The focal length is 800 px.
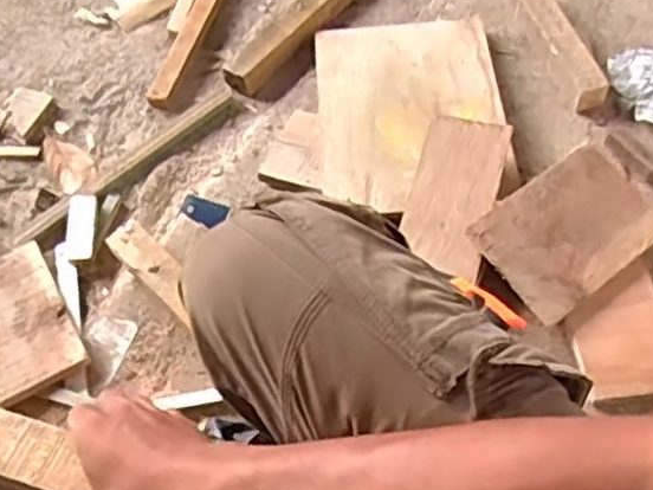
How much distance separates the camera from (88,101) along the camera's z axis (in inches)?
45.45

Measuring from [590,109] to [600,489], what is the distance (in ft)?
2.655

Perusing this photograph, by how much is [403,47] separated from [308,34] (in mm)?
149

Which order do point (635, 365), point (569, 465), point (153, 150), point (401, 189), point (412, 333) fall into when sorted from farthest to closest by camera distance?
1. point (153, 150)
2. point (401, 189)
3. point (635, 365)
4. point (412, 333)
5. point (569, 465)

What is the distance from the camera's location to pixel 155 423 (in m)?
0.502

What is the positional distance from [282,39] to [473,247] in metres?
0.439

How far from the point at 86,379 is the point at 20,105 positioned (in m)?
0.454

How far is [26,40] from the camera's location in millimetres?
1227

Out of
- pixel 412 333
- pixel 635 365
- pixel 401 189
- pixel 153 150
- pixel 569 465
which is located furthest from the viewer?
pixel 153 150

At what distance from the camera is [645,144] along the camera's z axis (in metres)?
1.016

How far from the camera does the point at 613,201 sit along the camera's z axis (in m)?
0.948

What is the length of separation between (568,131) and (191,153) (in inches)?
19.98

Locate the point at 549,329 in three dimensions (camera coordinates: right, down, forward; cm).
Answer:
(25.1, 9.5, 89.3)

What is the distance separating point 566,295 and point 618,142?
25.3cm

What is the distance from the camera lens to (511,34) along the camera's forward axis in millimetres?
1147

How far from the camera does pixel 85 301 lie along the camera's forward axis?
3.161 ft

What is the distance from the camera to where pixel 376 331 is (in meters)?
0.459

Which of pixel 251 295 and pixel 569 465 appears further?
pixel 251 295

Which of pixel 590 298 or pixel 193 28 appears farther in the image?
pixel 193 28

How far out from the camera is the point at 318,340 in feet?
1.527

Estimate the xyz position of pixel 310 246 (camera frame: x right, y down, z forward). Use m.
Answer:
(-0.010, 0.001, 0.489)

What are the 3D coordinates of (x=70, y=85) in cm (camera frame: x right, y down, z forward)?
(-37.1, -23.0, 117.2)

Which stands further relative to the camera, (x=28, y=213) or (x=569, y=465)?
(x=28, y=213)
